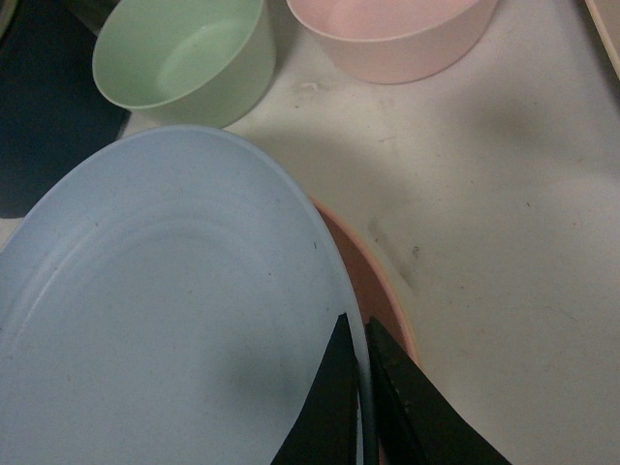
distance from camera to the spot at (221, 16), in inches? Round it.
10 inches
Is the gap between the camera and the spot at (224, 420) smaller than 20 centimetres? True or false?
true
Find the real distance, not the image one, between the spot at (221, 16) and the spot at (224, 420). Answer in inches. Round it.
10 inches
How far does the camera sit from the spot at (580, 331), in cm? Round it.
15 centimetres
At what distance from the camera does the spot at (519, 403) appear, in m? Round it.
0.15 metres
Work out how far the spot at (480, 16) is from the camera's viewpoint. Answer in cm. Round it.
18 centimetres
